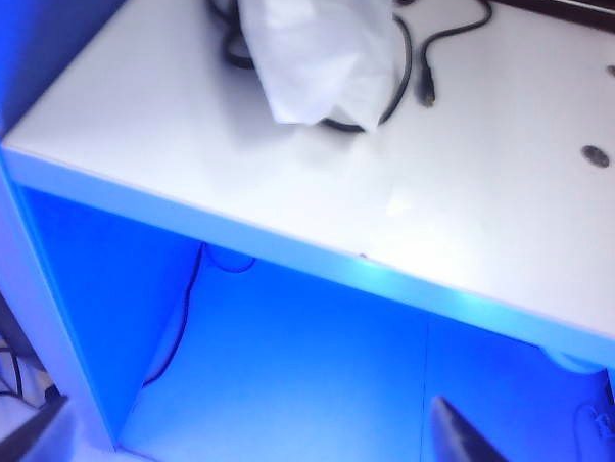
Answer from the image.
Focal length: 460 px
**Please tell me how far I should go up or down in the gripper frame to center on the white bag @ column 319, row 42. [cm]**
up by 4.2 centimetres

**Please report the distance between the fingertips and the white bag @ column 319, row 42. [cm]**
~19.4 centimetres

